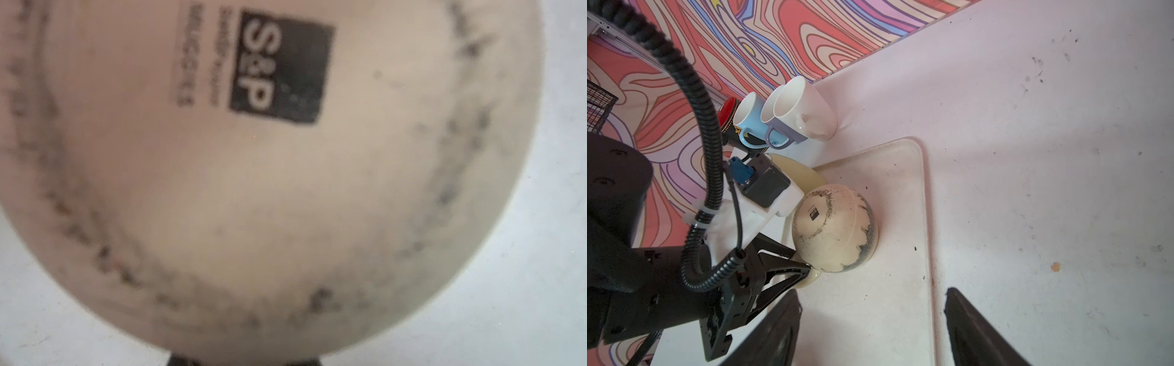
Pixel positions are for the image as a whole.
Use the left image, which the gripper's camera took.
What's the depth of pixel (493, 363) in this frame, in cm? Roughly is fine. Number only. 18
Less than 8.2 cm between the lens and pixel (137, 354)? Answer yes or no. No.
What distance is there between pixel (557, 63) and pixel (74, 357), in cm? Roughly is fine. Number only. 21
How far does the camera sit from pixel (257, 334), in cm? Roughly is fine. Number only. 6
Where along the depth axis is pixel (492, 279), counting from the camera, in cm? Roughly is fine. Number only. 17
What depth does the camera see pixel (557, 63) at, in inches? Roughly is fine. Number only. 5
